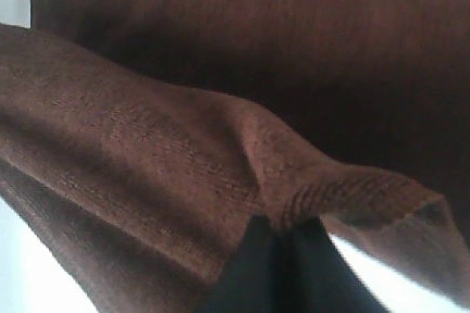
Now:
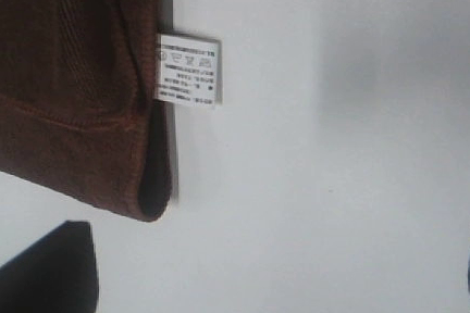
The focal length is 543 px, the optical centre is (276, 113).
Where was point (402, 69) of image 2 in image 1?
out of view
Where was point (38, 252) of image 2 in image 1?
on the gripper
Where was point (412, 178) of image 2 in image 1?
out of view
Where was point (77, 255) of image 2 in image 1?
on the gripper
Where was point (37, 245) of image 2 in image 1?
on the gripper
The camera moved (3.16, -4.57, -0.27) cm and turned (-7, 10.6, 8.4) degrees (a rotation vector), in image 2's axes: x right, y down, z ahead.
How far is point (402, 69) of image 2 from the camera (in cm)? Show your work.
In image 1: out of view, so can't triangulate
Depth ≈ 16.7 cm
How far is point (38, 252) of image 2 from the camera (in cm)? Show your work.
In image 1: it moves with the camera, so can't triangulate
Depth ≈ 10.0 cm
